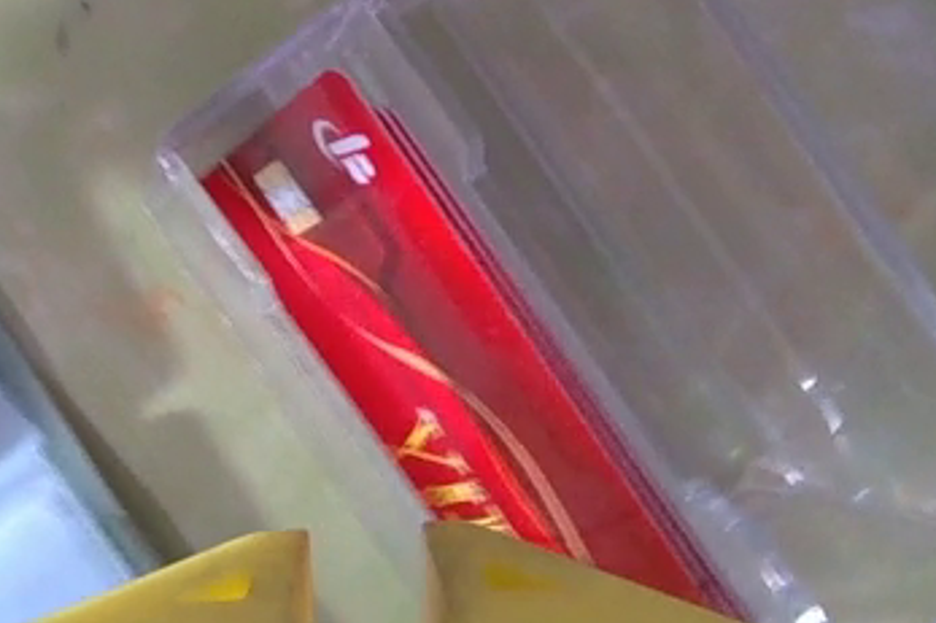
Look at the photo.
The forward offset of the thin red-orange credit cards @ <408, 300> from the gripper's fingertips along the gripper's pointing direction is 5 centimeters.
